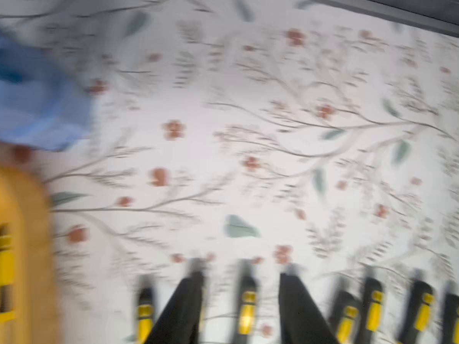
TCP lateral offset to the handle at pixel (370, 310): Right by 11.8 cm.
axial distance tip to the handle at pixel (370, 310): 7.7 cm.
